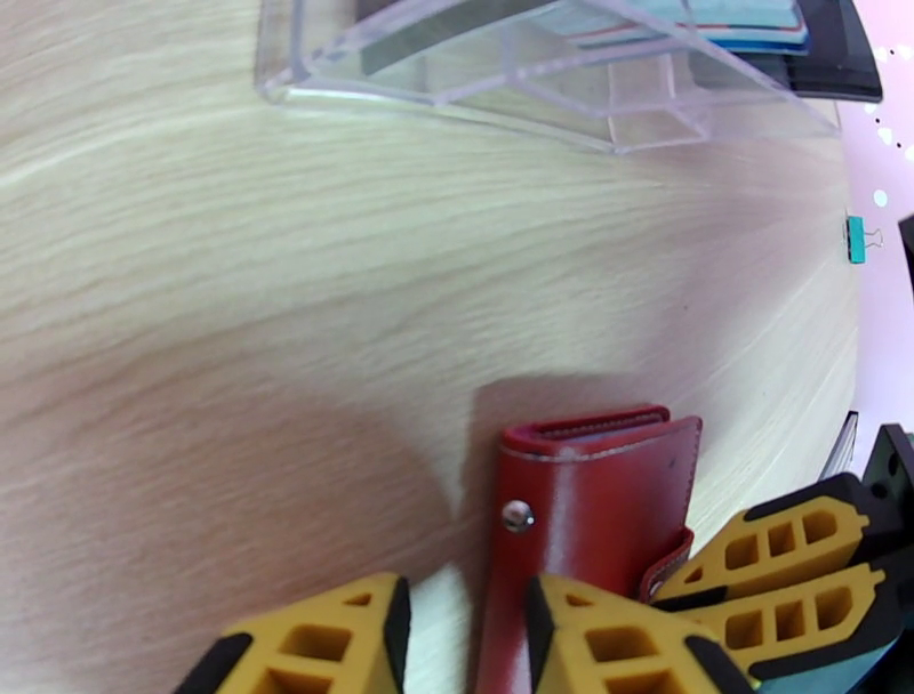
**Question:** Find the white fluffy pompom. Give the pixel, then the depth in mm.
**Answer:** There isn't a white fluffy pompom in this view.

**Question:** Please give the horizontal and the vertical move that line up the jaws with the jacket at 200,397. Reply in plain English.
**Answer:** I can't see the jacket here.

